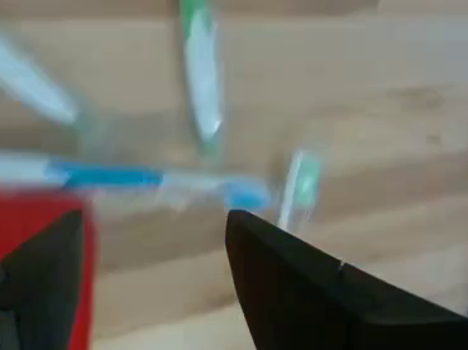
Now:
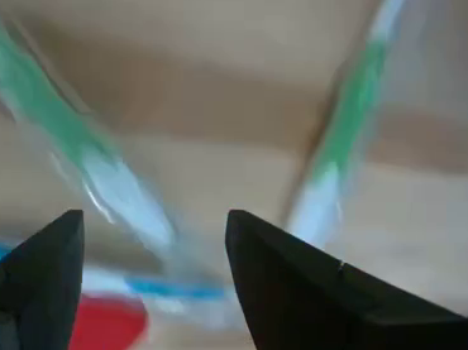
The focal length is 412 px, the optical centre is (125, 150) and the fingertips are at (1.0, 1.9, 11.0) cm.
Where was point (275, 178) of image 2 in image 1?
[158, 45]
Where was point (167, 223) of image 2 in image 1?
[73, 104]
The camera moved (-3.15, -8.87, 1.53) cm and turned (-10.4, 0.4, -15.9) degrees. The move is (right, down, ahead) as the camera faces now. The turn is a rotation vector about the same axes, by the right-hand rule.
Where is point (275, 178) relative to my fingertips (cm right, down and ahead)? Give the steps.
Match in image 1: (158, 45)
Lens distortion: small
Without the rotation = (158, 45) rotated by (10.4, -0.4, 15.9) degrees = (197, -24)
Disparity in y = -24 − 178 = -202 px
Pixels from centre = -24 − 150 = -174 px
Depth = (focal length × move down − pixels from centre × move ahead) ÷ disparity = (412 × (-8.87) − (-174) × 1.53) ÷ (-202) = (-3654.44 − (-266.22)) ÷ (-202) = -3388.22 ÷ (-202) = 16.8 cm
Right of the camera = (x − centre x) × depth ÷ focal length = (275 − 125) × 16.8 ÷ 412 = 6.1 cm
Down from the camera = (y − centre y) × depth ÷ focal length = (178 − 150) × 16.8 ÷ 412 = 1.1 cm
Offset = (right, down, depth) − fingertips = (6.1, 1.1, 16.8) − (1.0, 1.9, 11.0) = (5.1, -0.8, 5.8) cm
Between the fingers? no
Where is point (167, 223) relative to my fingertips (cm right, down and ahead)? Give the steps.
Match in image 1: (73, 104)
Lens distortion: small
Without the rotation = (73, 104) rotated by (10.4, -0.4, 15.9) degrees = (94, 13)
Disparity in y = 13 − 223 = -210 px
Pixels from centre = 13 − 150 = -137 px
Depth = (focal length × move down − pixels from centre × move ahead) ÷ disparity = (412 × (-8.87) − (-137) × 1.53) ÷ (-210) = (-3654.44 − (-209.61)) ÷ (-210) = -3444.83 ÷ (-210) = 16.4 cm
Right of the camera = (x − centre x) × depth ÷ focal length = (167 − 125) × 16.4 ÷ 412 = 1.7 cm
Down from the camera = (y − centre y) × depth ÷ focal length = (223 − 150) × 16.4 ÷ 412 = 2.9 cm
Offset = (right, down, depth) − fingertips = (1.7, 2.9, 16.4) − (1.0, 1.9, 11.0) = (0.7, 1.0, 5.4) cm
Between the fingers? no
